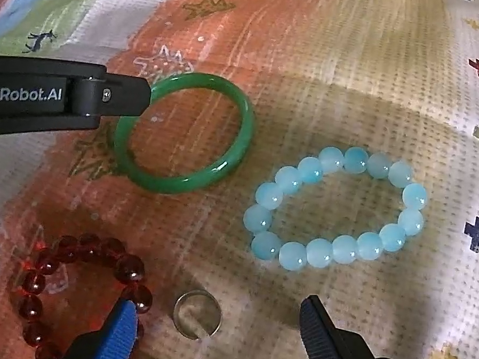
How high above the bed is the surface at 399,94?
It's 0 millimetres up.

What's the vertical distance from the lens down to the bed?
The camera is at 130 millimetres.

